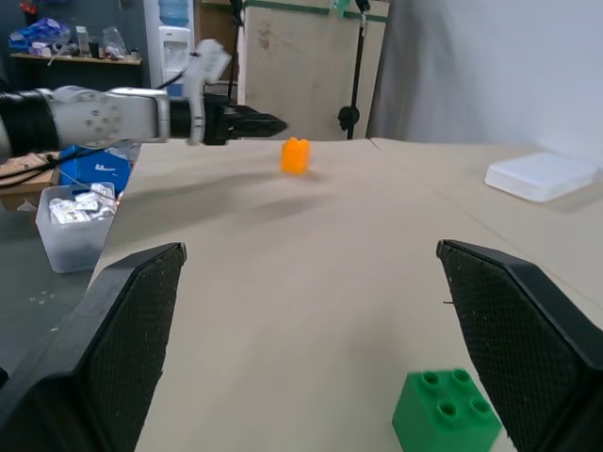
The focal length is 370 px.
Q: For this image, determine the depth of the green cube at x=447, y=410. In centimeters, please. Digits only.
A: 16.5
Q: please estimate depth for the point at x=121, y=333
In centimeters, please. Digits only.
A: 6.5
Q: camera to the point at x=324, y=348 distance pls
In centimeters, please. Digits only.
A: 23.8
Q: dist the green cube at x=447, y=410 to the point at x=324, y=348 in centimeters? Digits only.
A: 8.8
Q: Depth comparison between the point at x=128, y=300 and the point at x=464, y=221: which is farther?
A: point at x=464, y=221
